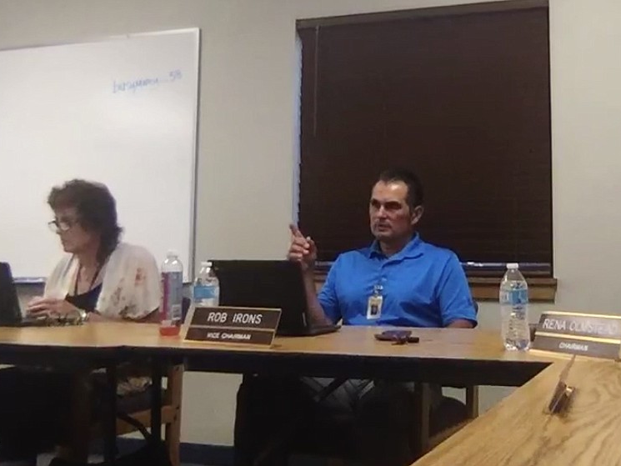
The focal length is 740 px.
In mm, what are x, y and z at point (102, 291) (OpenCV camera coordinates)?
(-696, 197, 2542)

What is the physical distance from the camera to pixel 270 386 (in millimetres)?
1913

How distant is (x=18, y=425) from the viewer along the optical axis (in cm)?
213

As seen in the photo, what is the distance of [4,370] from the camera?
2.23 m

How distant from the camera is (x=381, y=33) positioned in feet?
10.4

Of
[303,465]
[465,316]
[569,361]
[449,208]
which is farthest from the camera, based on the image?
[449,208]

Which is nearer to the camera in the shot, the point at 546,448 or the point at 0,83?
the point at 546,448

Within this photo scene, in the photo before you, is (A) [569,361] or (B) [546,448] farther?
(A) [569,361]

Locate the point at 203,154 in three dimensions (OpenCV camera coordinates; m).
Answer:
(-0.48, -0.36, 3.39)

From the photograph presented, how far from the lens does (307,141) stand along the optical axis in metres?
3.26

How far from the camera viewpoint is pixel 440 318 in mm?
2424

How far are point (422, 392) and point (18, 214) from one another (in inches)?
102

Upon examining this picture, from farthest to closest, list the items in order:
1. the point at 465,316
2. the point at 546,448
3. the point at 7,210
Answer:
the point at 7,210 → the point at 465,316 → the point at 546,448

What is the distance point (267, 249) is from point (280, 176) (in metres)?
0.33

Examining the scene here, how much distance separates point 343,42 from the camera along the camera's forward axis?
3.23 m

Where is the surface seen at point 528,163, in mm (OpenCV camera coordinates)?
(873, -278, 2896)

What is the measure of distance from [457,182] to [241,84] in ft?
3.54

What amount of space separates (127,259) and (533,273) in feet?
5.01

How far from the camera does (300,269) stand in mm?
1712

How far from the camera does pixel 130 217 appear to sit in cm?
347

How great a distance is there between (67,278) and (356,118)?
1.34 m

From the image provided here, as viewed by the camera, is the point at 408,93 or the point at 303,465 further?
the point at 408,93

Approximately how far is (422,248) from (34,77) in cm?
223
